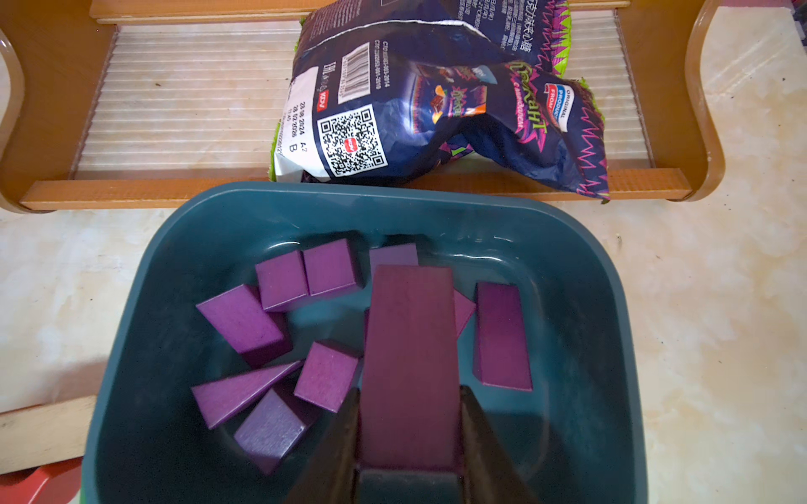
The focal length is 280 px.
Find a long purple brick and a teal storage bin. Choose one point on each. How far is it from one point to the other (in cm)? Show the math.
Long purple brick: pixel (500, 350), depth ≈ 17.3 cm
Teal storage bin: pixel (567, 429), depth ≈ 16.5 cm
Offset in the image plane ≈ 5.4 cm
Depth offset = 17.3 - 16.5 = 0.8 cm
Distance = sqrt(offset in the image plane^2 + depth offset^2) = sqrt(5.4^2 + 0.8^2) = 5.5 cm
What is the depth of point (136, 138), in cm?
24.1
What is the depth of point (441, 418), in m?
0.08
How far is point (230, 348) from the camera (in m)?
0.19
